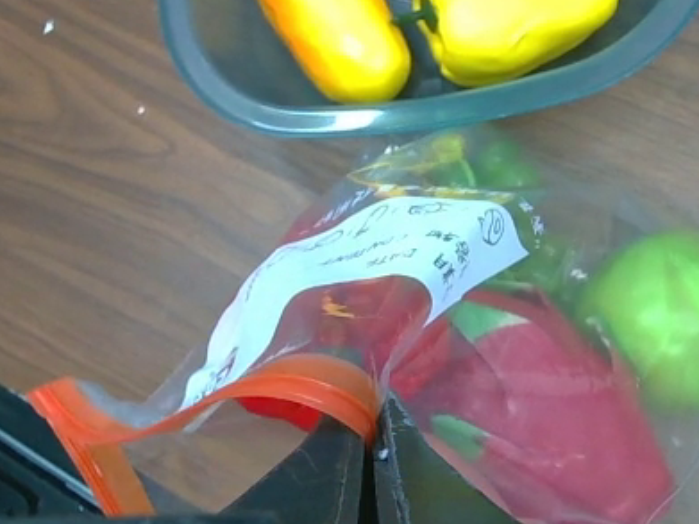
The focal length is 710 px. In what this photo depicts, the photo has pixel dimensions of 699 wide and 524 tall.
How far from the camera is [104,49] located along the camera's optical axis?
0.44 meters

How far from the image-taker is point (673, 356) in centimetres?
28.7

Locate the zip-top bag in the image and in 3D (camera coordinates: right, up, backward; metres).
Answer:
[503, 360], at (0.053, -0.034, -0.240)

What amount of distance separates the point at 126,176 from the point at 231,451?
0.18 m

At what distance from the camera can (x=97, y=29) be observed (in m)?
0.45

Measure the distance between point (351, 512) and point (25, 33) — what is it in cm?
46.6

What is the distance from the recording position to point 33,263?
1.467 ft

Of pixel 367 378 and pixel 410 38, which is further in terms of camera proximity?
pixel 410 38

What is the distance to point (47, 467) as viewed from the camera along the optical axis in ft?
1.44

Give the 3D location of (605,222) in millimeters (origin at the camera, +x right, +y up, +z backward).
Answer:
(122, 19, -333)

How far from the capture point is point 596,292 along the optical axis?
29.8 cm

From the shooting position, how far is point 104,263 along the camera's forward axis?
1.420 feet

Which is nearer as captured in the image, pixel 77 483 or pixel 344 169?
pixel 344 169

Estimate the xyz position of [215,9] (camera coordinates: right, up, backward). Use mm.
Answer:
(-66, 125, -362)

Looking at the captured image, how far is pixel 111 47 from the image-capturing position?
0.44m

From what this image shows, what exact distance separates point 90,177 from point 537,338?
1.006 feet

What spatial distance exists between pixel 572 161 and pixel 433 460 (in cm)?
29.2

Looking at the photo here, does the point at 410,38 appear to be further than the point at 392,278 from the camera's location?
Yes
